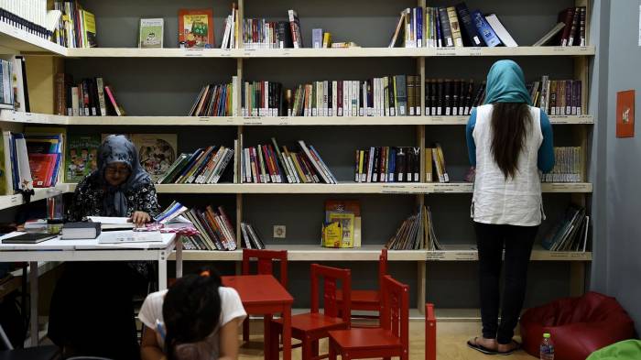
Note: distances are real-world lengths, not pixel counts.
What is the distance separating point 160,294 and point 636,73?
3037 millimetres

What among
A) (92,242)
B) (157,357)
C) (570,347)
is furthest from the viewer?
(570,347)

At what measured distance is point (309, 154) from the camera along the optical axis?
479cm

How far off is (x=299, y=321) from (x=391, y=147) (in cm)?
161

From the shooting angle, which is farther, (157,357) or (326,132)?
(326,132)

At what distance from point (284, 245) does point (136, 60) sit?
163cm

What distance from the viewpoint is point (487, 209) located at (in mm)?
4133

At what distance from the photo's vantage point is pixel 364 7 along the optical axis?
197 inches

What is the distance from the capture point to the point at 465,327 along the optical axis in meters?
4.76

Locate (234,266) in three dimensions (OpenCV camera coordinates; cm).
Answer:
(-60, 60, 507)

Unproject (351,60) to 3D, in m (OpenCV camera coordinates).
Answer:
(0.21, -0.83, 5.03)

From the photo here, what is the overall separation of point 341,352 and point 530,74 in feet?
8.93

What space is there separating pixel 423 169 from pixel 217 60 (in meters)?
1.59

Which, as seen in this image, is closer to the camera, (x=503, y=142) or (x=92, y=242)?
(x=92, y=242)

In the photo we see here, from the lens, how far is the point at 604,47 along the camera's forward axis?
4.62 meters

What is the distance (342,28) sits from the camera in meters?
5.03

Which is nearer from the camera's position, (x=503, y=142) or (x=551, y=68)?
(x=503, y=142)

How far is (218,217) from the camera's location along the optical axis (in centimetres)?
476

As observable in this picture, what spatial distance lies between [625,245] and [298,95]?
2.22 meters

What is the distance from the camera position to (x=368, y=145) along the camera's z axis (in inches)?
200

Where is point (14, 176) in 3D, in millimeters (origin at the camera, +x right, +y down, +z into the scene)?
(-1615, -19, 3838)

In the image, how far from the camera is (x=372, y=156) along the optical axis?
4.81 m

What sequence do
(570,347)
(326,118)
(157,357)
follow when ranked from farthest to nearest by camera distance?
(326,118)
(570,347)
(157,357)
